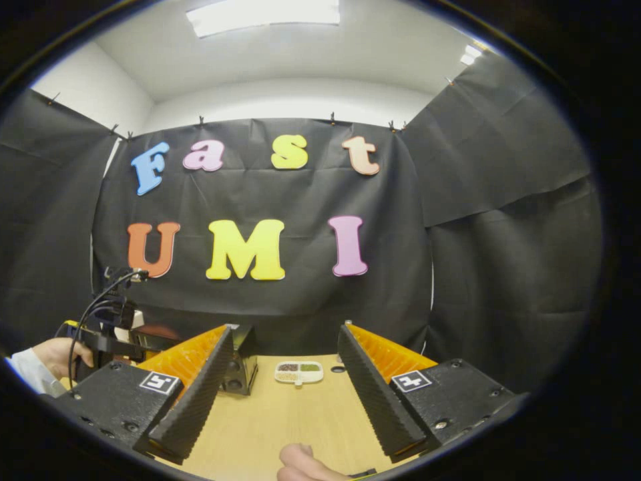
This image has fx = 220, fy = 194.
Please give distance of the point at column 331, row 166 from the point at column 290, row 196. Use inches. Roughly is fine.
~11 in
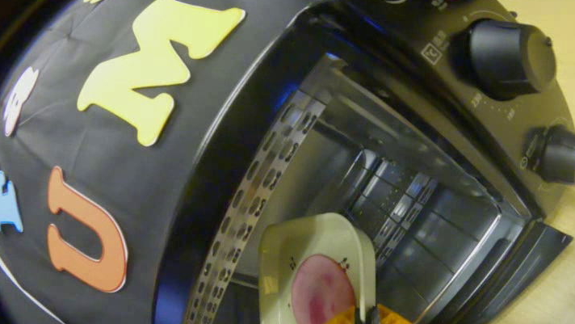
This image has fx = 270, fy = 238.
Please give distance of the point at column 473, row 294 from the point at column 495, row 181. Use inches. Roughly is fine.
~3 in
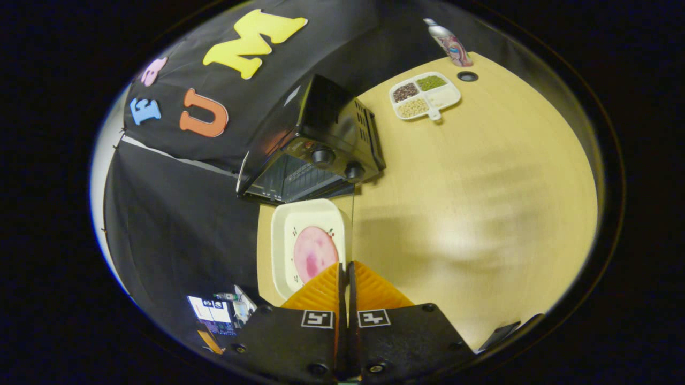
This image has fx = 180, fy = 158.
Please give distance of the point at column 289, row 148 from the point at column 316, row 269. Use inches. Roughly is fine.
~7 in
